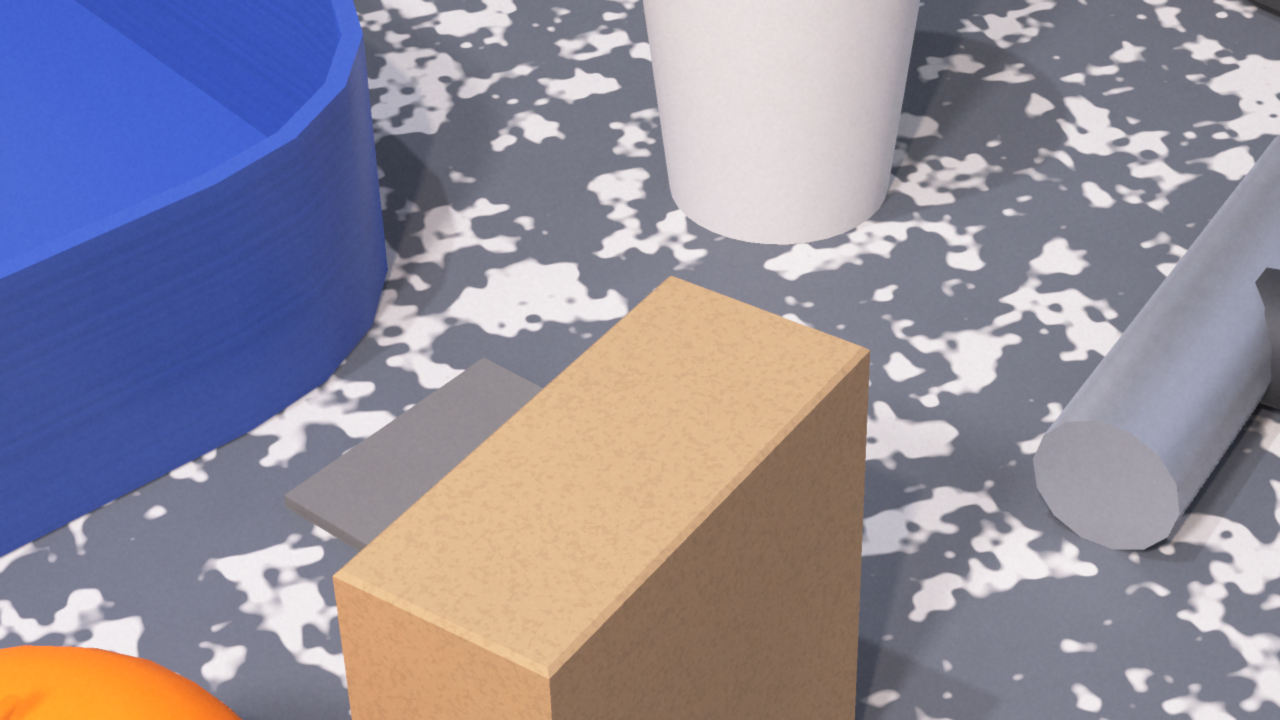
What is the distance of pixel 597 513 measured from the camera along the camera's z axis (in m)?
0.31

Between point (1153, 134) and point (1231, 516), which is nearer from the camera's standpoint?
point (1231, 516)

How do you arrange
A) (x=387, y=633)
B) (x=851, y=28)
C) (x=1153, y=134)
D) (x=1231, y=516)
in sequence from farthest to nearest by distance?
(x=1153, y=134)
(x=851, y=28)
(x=1231, y=516)
(x=387, y=633)

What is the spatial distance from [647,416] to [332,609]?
0.11 meters

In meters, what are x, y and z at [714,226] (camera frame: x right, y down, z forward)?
(0.015, -0.027, 0.503)

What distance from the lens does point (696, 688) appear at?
0.33 metres

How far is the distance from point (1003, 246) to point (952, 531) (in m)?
0.09

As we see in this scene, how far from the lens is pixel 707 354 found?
13.23 inches

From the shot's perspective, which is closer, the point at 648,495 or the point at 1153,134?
the point at 648,495

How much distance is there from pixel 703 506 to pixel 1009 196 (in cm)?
22.0

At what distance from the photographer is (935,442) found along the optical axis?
0.45m

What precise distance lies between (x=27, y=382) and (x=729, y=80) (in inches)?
5.79

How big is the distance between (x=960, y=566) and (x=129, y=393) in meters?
0.15

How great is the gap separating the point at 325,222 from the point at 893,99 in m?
0.12

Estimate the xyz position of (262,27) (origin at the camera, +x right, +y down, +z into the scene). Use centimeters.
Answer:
(-7.9, -6.9, 51.1)

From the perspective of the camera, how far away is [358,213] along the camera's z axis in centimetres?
46.4

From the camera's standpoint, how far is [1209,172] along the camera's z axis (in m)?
0.52

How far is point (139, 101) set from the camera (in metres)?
0.54

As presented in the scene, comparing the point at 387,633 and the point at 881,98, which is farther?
the point at 881,98

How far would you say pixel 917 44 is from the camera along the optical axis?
1.847ft

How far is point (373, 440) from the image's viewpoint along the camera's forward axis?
44.9 cm

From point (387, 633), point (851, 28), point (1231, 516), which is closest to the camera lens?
point (387, 633)

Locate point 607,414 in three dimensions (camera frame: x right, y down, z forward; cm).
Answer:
(-0.4, 0.7, 32.6)
